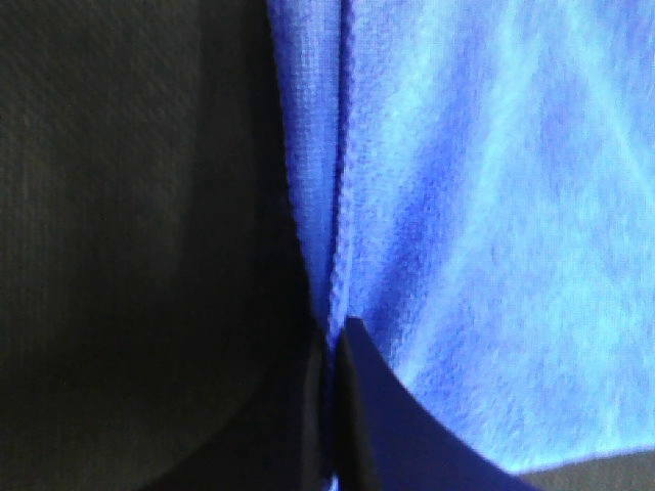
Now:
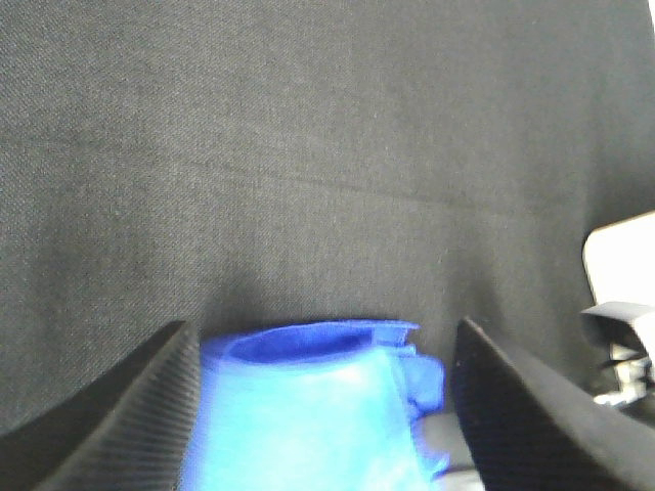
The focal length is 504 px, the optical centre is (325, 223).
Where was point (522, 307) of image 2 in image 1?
out of view
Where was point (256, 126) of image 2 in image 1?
out of view
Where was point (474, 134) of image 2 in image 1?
out of view
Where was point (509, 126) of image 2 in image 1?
out of view
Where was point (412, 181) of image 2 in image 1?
out of view
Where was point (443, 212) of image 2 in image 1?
out of view
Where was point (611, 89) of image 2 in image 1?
out of view
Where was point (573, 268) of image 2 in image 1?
out of view
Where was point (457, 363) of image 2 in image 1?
on the gripper
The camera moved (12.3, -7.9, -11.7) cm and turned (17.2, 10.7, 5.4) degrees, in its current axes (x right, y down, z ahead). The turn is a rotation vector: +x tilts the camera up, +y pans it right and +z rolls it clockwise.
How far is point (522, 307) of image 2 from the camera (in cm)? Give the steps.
In image 1: out of view, so can't triangulate
Depth ≈ 43.5 cm
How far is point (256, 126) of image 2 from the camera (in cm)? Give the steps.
In image 1: out of view, so can't triangulate
Depth ≈ 32.6 cm
